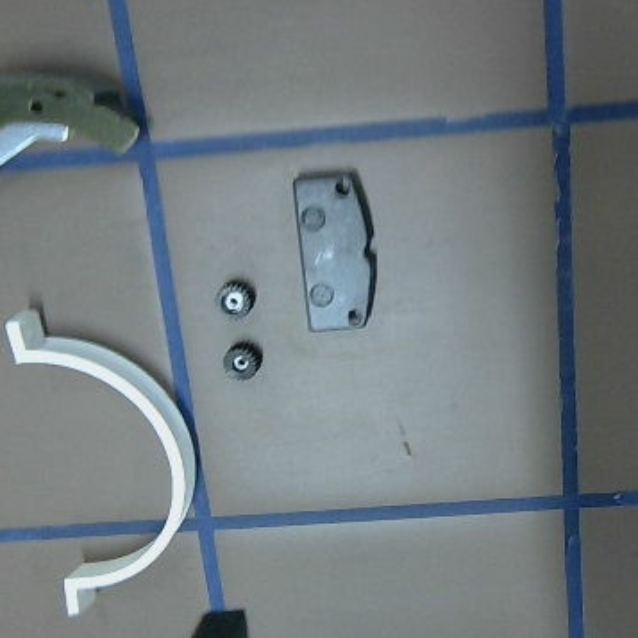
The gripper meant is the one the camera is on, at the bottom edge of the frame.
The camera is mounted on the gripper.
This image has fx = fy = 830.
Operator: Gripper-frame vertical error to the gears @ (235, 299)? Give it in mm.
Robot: The gripper should go 38 mm up.
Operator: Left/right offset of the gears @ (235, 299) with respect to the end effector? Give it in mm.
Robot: Should be 128 mm left.
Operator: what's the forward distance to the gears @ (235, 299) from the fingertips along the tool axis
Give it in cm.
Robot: The gears @ (235, 299): 32.5 cm.
